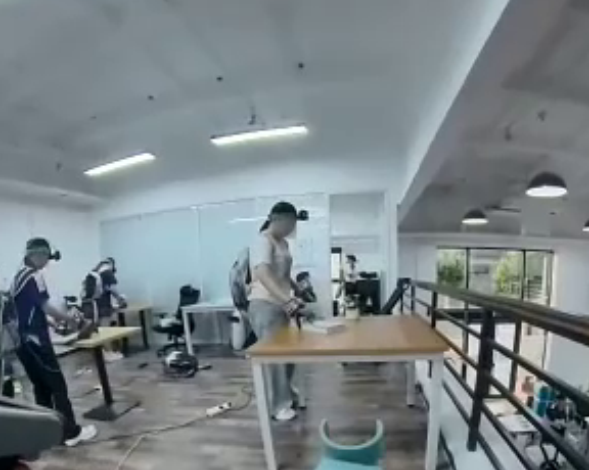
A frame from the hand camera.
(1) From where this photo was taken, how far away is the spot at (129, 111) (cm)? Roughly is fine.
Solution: 469 centimeters
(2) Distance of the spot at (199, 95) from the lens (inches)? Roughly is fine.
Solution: 177 inches
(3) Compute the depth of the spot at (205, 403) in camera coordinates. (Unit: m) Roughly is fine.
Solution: 2.51 meters
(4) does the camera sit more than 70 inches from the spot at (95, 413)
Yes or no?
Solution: Yes
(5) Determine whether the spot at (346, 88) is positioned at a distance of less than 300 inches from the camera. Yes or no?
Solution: Yes
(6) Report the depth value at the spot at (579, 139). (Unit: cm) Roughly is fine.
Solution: 385 centimeters
